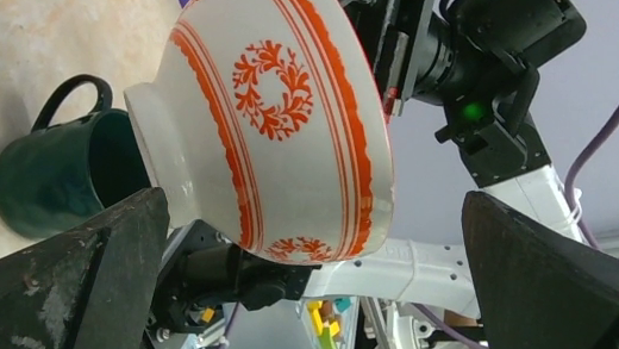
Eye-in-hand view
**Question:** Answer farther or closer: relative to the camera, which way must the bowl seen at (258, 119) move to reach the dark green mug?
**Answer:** farther

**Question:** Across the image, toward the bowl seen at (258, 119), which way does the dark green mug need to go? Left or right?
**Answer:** right

